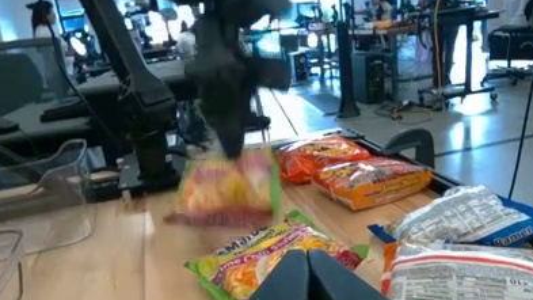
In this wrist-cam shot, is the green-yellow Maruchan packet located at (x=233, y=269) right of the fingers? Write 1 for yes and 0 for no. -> 0
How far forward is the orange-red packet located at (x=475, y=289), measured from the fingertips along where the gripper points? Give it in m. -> 0.181 m.
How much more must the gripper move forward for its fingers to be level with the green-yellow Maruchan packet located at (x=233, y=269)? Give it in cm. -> 26.2 cm.
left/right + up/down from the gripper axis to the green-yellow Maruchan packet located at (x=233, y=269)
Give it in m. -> Left 0.042 m, down 0.157 m.
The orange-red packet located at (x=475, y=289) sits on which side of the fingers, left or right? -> Right.
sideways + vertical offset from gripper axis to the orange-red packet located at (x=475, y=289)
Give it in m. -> Right 0.142 m, down 0.126 m.
